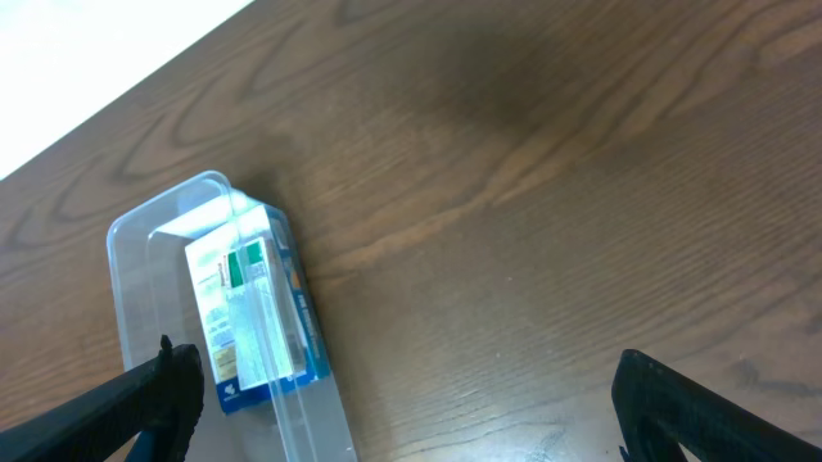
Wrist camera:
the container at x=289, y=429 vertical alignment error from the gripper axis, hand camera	Down: 191 mm
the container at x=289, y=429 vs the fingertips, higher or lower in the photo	Lower
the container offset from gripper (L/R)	Left: 88 mm
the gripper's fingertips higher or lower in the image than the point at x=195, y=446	Higher
